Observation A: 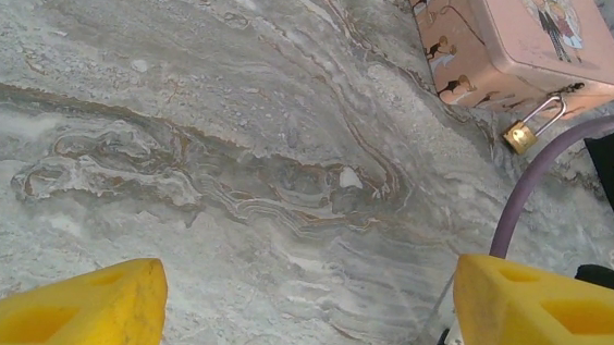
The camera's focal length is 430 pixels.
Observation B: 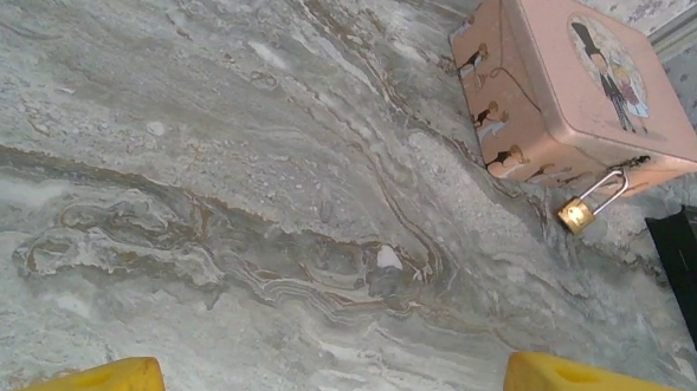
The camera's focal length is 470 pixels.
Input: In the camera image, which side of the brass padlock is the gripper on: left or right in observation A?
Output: Left
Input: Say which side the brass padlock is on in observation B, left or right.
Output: Right
